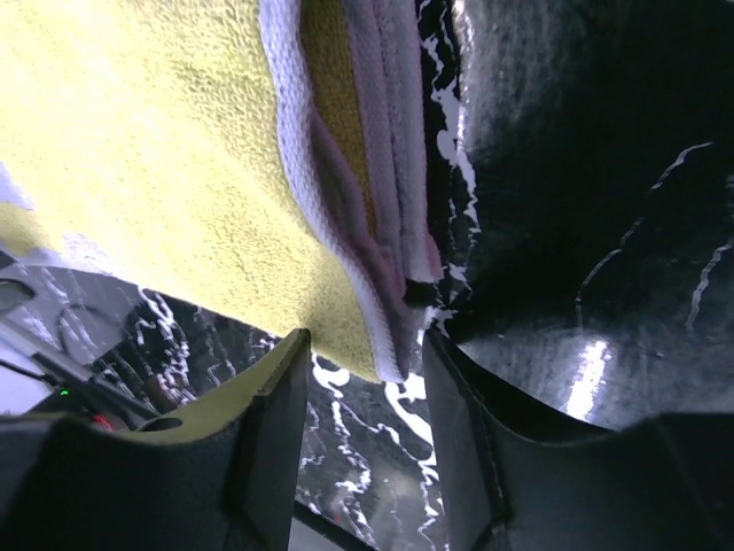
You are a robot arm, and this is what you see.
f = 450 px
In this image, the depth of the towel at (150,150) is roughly 14 cm.
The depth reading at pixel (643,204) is 9 cm.
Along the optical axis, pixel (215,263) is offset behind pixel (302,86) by 7 cm.
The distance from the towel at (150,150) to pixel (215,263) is 4 cm.
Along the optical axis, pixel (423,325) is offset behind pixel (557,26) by 7 cm.
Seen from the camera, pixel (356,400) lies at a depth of 20 cm.
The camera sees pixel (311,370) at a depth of 21 cm.
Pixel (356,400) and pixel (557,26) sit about 16 cm from each other.
